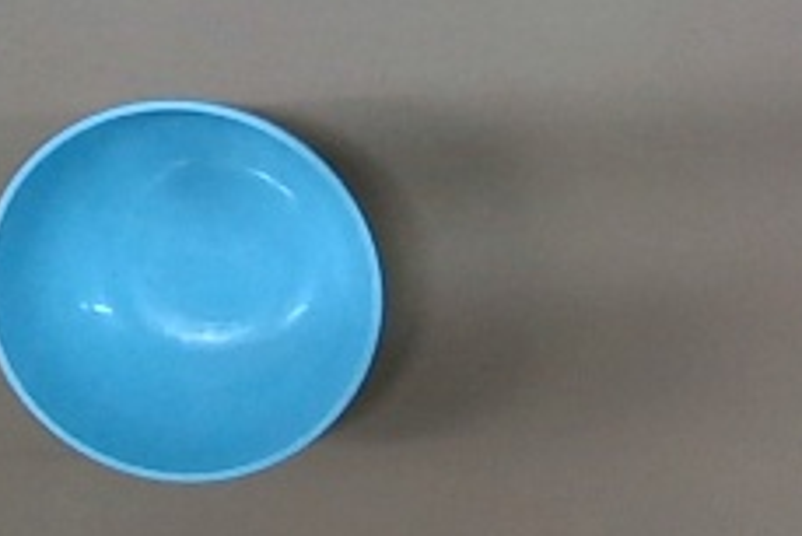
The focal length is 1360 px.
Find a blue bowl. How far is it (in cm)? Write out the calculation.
Position in the image: (180, 292)
Edges: (182, 103), (182, 481)
Size in pixels = 481 - 103 = 378 px
True size: about 13.2 cm
Depth = focal length * true size / size in pixels = 1360 * 13.2 / 378 = 47.5 cm
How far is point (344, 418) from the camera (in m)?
0.52
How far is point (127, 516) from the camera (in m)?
0.53
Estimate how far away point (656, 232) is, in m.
0.51
